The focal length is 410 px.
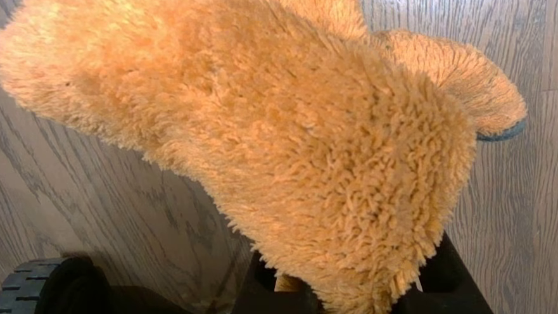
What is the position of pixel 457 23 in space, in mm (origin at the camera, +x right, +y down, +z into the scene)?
(179, -133, 401)

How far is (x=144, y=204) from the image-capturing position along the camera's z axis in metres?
0.512

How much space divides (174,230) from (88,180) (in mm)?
118

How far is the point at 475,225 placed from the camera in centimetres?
48.3

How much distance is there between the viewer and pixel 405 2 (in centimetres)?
39.8

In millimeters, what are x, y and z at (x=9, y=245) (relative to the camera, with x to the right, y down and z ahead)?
(-355, 119, 559)

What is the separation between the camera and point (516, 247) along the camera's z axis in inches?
19.34

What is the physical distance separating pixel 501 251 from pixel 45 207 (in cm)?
58.2

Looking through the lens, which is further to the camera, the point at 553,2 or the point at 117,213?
the point at 117,213

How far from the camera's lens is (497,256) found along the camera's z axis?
1.632 ft

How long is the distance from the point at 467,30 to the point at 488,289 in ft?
1.111

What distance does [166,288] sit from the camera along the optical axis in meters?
0.558

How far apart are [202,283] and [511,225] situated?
0.408 m

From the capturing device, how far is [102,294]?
55.0cm

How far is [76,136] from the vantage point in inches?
19.22

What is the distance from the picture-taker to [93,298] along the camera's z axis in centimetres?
53.3

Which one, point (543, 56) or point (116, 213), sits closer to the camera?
point (543, 56)

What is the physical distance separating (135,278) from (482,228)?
1.500ft

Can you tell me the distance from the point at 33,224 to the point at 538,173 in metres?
0.628

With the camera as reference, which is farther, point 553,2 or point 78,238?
point 78,238

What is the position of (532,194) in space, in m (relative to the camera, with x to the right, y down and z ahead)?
(0.306, 0.044, 0.463)
